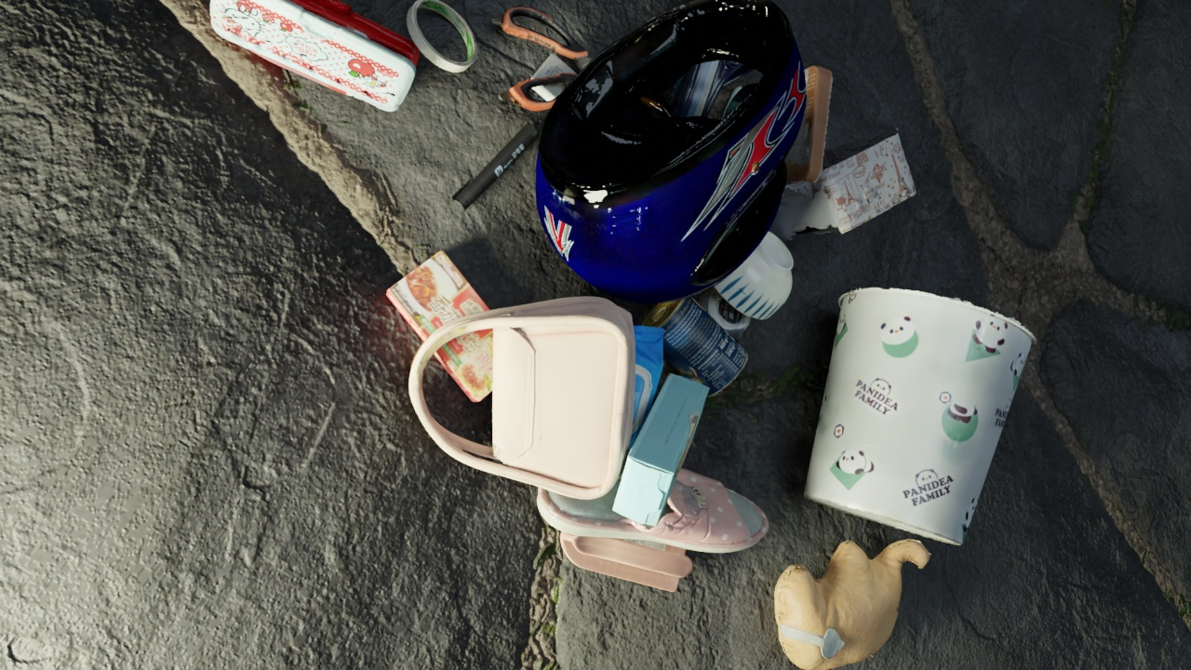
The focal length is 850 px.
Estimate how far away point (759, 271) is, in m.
0.98
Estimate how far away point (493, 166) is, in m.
0.95
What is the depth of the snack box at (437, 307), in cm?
91.8
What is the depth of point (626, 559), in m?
0.90
